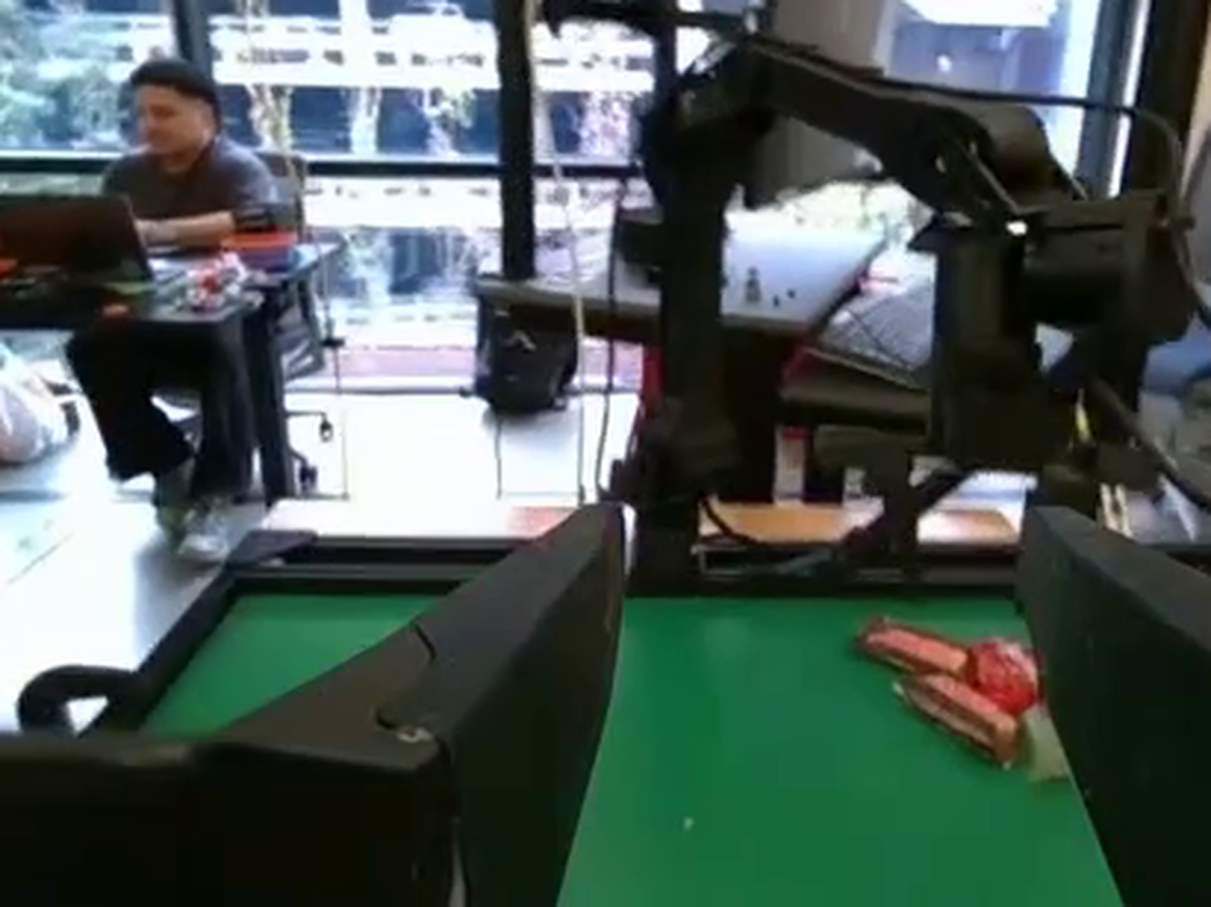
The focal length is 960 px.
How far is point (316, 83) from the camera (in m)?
3.22
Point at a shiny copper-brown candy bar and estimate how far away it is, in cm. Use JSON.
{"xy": [947, 702], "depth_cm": 66.8}
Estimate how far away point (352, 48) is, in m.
3.19
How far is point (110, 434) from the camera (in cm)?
250.4
